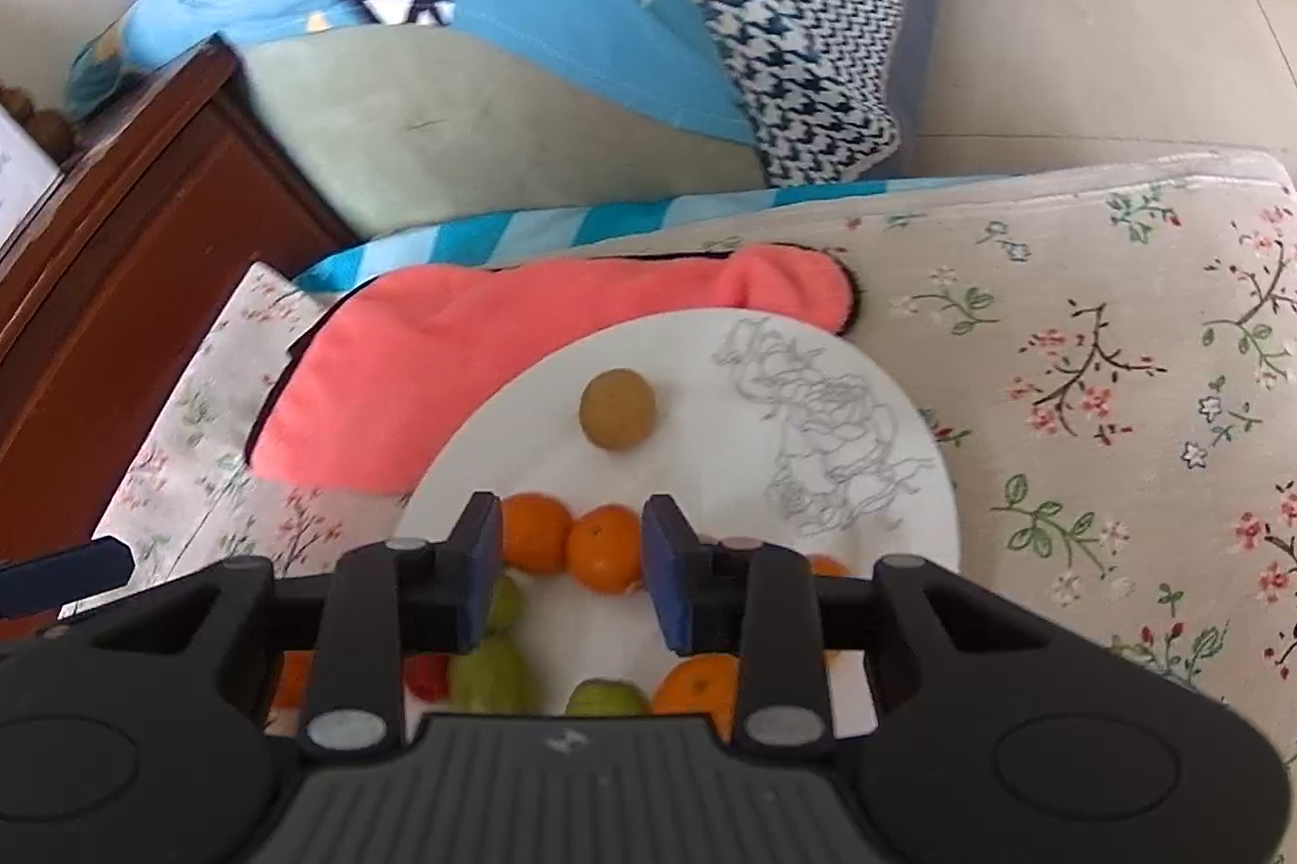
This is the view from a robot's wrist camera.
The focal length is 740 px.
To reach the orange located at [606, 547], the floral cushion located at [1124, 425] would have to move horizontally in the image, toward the left.
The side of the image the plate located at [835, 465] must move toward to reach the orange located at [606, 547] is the left.
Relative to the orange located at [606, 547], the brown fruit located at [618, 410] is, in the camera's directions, 0.6 centimetres right, 3.9 centimetres up and 4.1 centimetres forward.
